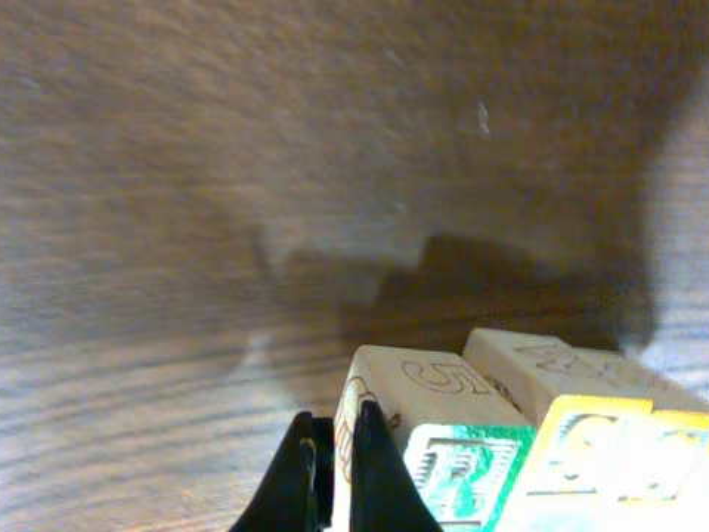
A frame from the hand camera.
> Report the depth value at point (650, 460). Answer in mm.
approximately 117 mm
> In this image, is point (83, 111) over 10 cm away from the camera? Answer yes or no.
no
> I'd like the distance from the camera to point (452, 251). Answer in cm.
approximately 11.6 cm
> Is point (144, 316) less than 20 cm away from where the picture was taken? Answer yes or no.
yes
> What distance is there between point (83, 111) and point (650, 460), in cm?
approximately 14.3 cm
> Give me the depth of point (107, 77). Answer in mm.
approximately 80 mm
